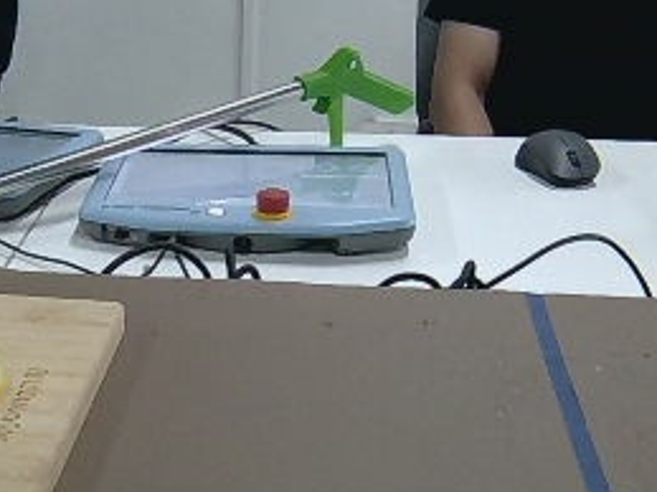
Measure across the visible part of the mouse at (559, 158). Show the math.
True size ≈ 8.1 cm
Endpoints: (516, 158), (597, 158)
Size in pixels = 597 - 516 = 81 px
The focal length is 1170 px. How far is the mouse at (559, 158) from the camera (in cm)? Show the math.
Depth = focal length * true size / size in pixels = 1170 * 8.1 / 81 = 117.0 cm
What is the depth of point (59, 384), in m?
0.555
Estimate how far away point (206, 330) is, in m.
0.647
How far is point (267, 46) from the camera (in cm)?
251.8
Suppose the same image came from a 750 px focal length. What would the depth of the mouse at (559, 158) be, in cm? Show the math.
Depth = focal length * true size / size in pixels = 750 * 8.1 / 81 = 75.0 cm
